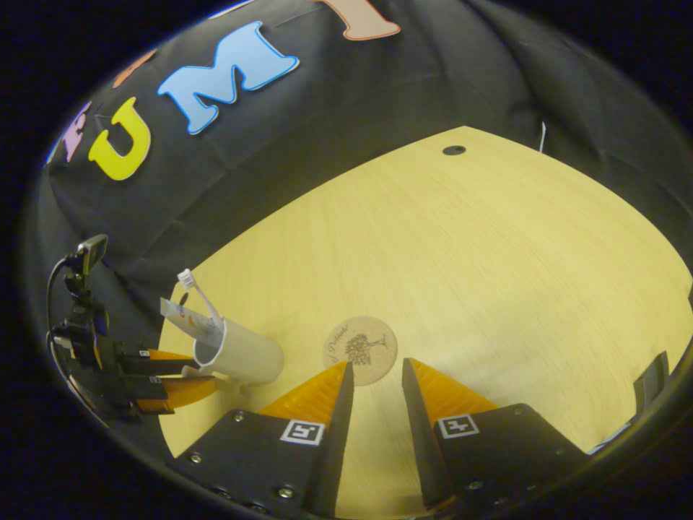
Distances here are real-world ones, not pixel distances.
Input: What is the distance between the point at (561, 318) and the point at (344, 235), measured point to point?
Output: 14 in
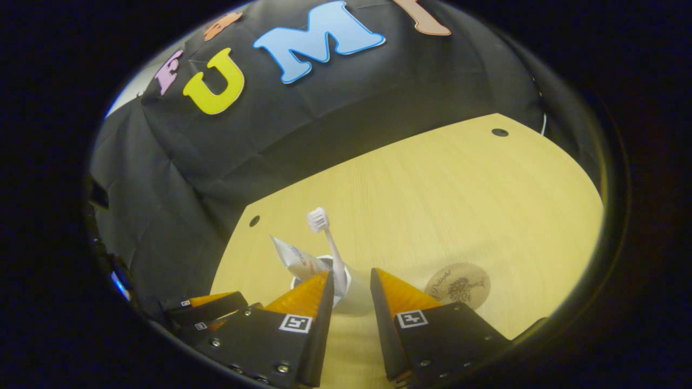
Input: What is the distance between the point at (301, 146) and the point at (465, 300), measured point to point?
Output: 25 in
